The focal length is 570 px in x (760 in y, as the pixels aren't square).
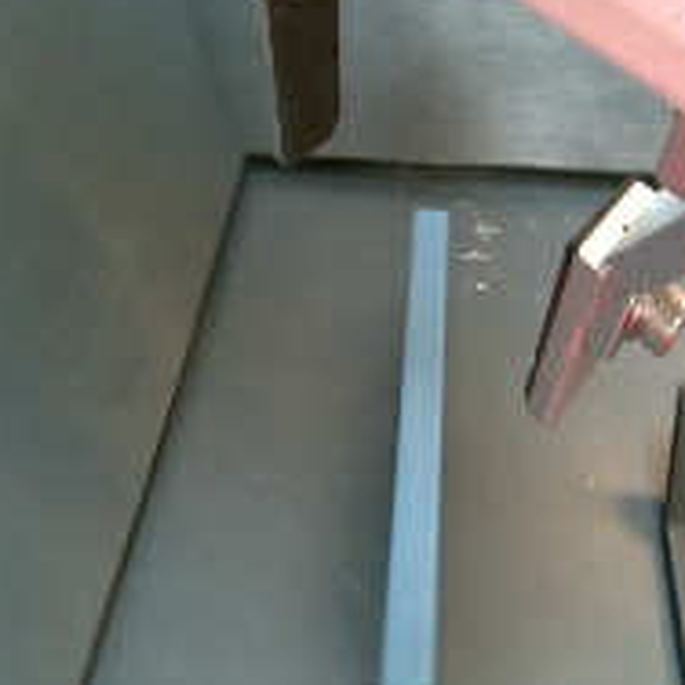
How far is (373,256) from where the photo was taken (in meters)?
0.29

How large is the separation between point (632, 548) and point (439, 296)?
10.4 cm

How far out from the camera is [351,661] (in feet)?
0.66

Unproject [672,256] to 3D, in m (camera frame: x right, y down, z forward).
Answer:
(0.057, -0.011, 0.095)

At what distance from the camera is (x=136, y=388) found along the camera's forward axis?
0.801 ft

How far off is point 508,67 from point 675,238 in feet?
0.74

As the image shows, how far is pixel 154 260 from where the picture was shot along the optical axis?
10.47 inches

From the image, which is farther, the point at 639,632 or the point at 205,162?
the point at 205,162

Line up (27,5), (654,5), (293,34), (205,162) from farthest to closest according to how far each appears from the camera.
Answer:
(205,162)
(27,5)
(293,34)
(654,5)

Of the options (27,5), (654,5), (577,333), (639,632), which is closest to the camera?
(654,5)

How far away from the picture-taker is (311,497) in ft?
0.77

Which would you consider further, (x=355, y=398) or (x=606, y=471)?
(x=355, y=398)

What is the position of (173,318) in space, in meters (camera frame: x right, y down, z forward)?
(-0.077, -0.008, 0.265)

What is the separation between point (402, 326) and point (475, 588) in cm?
9.9

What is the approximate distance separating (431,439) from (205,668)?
4.04 inches

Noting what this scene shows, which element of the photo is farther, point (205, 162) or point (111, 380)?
point (205, 162)

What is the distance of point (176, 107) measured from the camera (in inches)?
11.76

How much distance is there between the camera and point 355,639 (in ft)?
0.67

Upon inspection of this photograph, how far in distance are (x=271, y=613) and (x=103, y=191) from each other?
0.504 feet

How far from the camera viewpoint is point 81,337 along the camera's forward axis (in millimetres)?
233

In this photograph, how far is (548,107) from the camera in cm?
29.4

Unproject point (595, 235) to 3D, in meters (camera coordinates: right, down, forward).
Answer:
(0.049, -0.016, 0.107)

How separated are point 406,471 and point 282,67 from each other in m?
0.10
